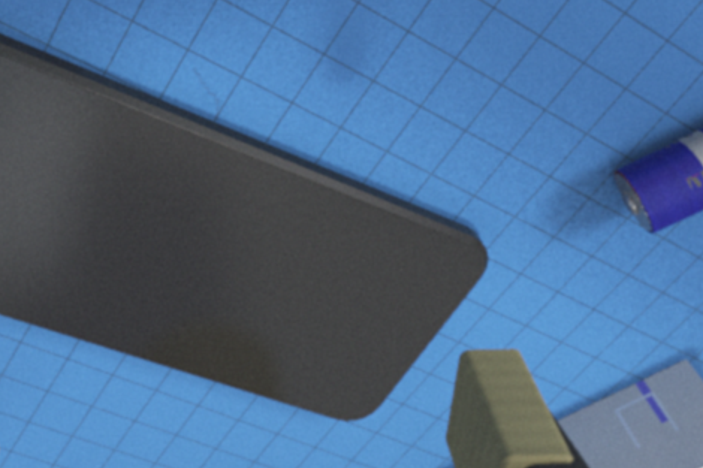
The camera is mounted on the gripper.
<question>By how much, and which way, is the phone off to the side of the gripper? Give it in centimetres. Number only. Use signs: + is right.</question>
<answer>-1.6</answer>
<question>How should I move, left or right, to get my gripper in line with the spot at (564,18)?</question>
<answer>right</answer>
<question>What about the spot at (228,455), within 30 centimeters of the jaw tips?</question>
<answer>yes</answer>
